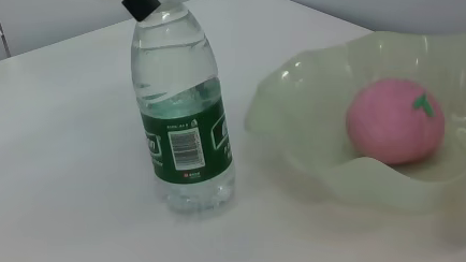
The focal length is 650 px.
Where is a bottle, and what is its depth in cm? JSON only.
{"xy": [176, 87], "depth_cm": 43.4}
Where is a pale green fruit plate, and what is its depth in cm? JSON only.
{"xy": [301, 103], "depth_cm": 53.6}
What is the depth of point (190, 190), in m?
0.462
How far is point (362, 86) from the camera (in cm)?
55.2
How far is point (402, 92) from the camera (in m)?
0.469
